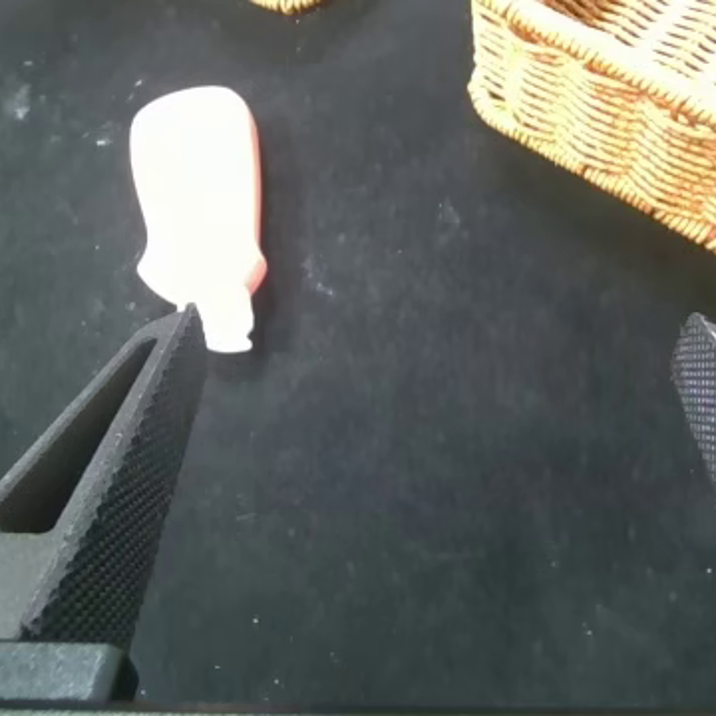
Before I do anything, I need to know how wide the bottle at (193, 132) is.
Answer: 4.9 cm
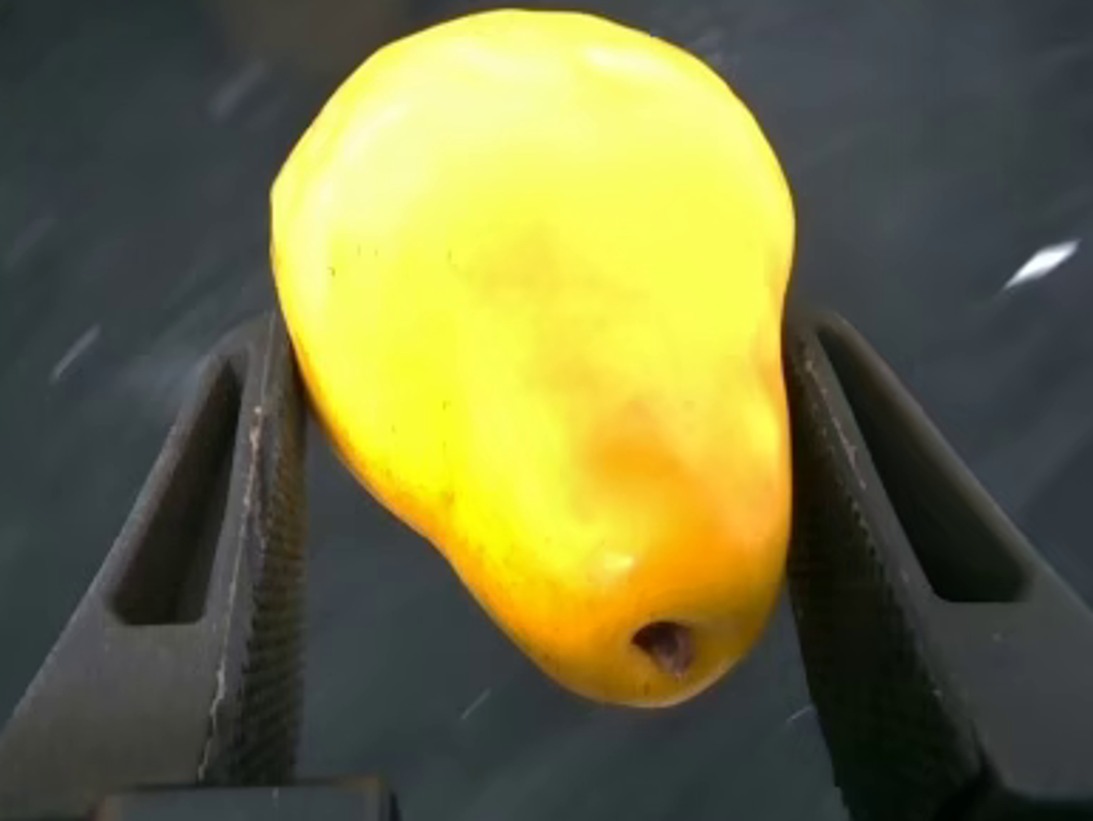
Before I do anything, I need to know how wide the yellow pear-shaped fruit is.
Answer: 5.0 cm
